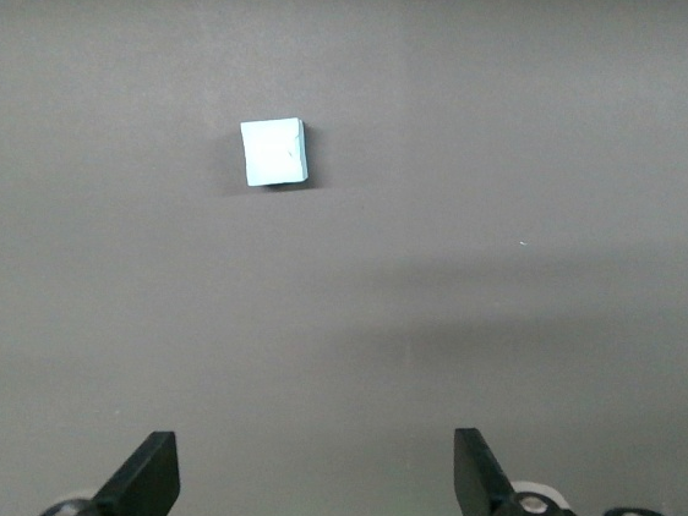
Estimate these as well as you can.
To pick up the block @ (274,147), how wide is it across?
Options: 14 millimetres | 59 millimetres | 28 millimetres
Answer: 59 millimetres
